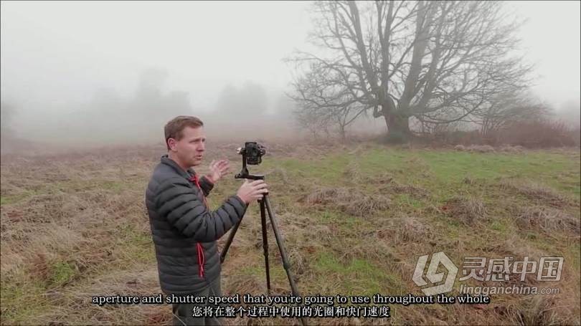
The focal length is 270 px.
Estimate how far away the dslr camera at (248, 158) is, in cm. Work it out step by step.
Endpoints: (250, 141), (250, 179)
Real size ≈ 32.5 cm
Size in the image = 179 - 141 = 38 px
Distance from the camera = focal length · real size / size in the image = 270 · 32.5 / 38 = 230.9 cm
